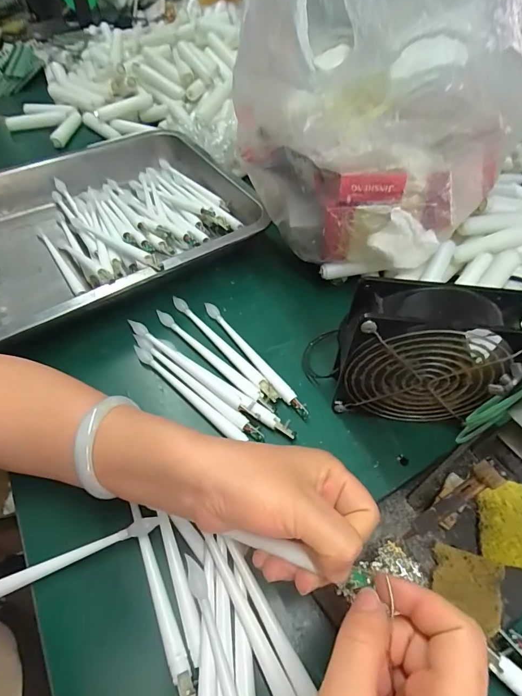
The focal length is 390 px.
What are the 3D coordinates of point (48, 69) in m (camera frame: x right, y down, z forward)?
(-0.342, -0.446, 0.648)

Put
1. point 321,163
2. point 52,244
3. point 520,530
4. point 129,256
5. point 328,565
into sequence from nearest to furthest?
1. point 328,565
2. point 520,530
3. point 321,163
4. point 129,256
5. point 52,244

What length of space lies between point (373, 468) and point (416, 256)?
0.648 ft

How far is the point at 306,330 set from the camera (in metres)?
0.385

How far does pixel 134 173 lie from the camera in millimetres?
516

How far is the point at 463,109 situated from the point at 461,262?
0.419 feet

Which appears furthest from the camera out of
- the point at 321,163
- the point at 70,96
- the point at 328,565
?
the point at 70,96

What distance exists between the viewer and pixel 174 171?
524 millimetres

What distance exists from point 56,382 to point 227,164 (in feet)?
1.188

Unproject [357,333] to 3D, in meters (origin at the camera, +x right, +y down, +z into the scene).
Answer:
(0.063, -0.009, 0.254)

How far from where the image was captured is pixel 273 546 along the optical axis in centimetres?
21.5

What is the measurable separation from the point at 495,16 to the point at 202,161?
1.124 ft

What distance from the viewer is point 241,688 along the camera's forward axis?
21.3 centimetres

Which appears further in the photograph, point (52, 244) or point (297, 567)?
point (52, 244)

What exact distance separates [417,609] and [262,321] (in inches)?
11.00

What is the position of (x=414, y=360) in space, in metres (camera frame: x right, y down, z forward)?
(0.104, 0.009, 0.265)

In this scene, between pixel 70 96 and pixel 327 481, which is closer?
pixel 327 481

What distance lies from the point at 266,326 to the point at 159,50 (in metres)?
0.480

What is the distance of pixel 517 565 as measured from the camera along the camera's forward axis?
248mm

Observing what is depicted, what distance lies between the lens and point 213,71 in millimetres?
555

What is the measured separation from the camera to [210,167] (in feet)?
1.626

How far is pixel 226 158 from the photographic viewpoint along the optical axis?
0.489 meters

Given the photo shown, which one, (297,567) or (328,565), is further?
(297,567)
